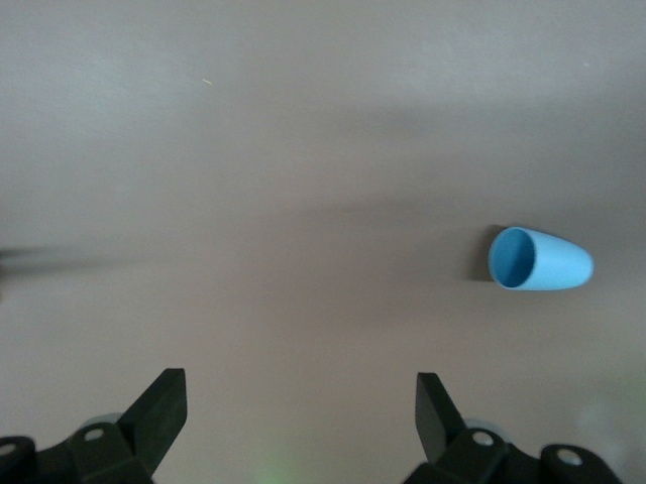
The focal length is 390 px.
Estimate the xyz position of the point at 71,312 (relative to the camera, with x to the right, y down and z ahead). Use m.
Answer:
(-0.302, 0.078, 0.459)

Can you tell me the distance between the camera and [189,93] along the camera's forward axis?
15.69 inches

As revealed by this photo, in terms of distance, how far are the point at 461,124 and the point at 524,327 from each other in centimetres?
31.9

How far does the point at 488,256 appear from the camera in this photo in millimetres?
524

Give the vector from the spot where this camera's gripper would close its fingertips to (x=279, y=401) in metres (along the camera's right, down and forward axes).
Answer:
(-0.056, 0.158, 0.388)

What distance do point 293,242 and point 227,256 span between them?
80 millimetres

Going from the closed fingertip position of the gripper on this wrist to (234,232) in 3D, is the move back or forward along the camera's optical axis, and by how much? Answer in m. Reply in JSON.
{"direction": "forward", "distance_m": 0.293}

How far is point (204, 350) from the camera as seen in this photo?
0.51 metres

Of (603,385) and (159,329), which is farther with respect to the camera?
(603,385)

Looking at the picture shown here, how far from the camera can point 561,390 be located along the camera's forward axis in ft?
2.08

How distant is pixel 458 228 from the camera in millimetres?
502

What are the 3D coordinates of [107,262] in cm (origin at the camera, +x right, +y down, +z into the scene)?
(-25.1, 1.9, 44.6)

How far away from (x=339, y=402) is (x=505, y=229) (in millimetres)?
334

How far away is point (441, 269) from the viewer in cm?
51.9

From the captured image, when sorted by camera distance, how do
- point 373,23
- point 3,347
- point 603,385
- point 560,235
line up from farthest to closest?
point 603,385 → point 560,235 → point 3,347 → point 373,23

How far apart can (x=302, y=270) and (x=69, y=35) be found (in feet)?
1.10

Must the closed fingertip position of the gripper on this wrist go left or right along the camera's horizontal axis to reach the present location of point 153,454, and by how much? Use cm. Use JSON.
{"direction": "left", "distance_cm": 4.5}

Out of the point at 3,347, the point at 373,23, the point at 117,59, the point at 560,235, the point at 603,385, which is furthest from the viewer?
the point at 603,385

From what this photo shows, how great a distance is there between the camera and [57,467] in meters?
0.10

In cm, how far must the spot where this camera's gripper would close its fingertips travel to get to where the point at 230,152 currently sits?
32.3

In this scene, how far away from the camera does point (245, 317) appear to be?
1.632 ft

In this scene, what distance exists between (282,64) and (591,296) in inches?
21.41

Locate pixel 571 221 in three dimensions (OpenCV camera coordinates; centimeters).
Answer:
(33.4, -3.4, 52.8)

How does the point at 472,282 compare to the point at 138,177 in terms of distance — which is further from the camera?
the point at 472,282

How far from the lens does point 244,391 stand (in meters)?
0.54

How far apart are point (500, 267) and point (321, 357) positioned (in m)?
0.27

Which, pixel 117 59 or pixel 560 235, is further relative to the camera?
pixel 560 235
